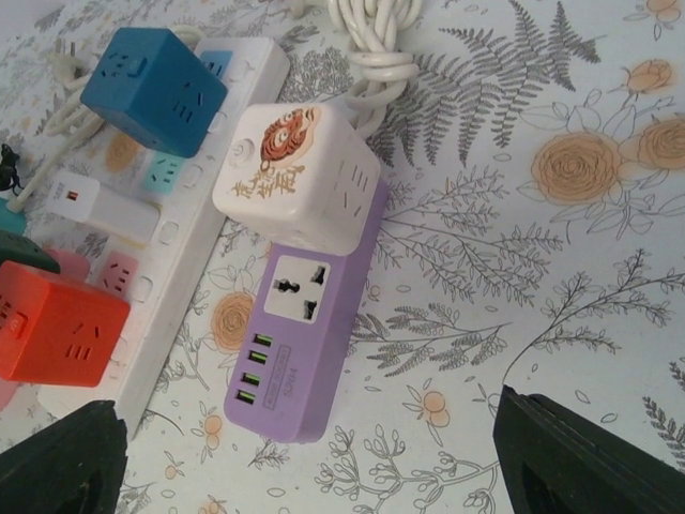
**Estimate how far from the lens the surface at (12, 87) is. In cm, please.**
54.1 centimeters

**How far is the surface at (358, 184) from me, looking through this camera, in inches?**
8.8 inches

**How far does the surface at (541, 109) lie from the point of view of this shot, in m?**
0.258 meters

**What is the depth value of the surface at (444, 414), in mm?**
229 millimeters

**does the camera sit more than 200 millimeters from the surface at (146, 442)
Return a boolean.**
True

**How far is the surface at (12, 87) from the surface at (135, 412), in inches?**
19.2 inches

